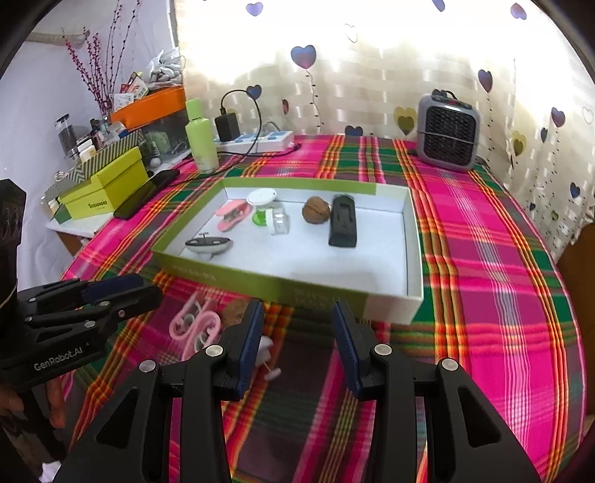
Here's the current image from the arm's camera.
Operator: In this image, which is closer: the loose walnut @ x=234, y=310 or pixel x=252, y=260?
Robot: the loose walnut @ x=234, y=310
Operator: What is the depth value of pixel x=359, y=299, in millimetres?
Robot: roughly 143 millimetres
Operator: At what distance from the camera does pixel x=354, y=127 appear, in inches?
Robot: roughly 19.2 inches
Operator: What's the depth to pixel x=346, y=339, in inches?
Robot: roughly 3.4 inches
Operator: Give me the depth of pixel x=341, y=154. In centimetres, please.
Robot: roughly 39.7 centimetres
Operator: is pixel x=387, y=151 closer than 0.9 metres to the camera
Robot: yes
